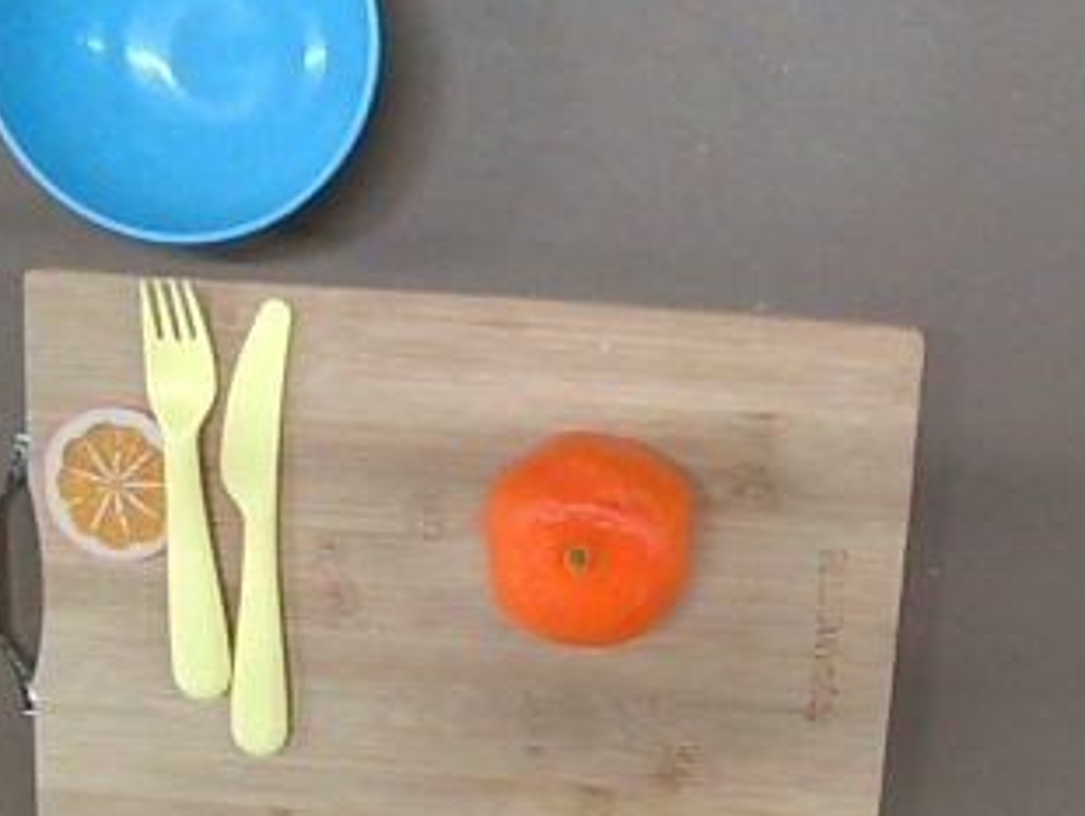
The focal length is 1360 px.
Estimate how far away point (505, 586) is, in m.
0.456
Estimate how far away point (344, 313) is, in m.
0.491
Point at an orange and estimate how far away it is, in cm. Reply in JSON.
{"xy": [586, 523], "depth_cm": 44.4}
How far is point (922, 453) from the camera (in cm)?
50.6
